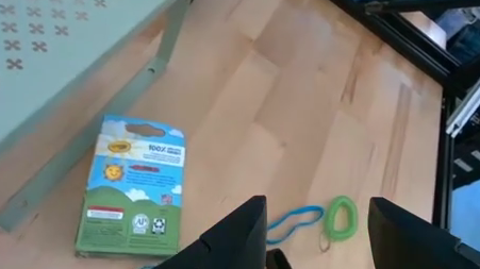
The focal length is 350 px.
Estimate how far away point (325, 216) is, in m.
0.387
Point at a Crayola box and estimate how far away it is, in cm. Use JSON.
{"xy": [129, 225], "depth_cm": 26.3}
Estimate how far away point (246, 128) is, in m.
0.387
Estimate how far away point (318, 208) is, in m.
0.386
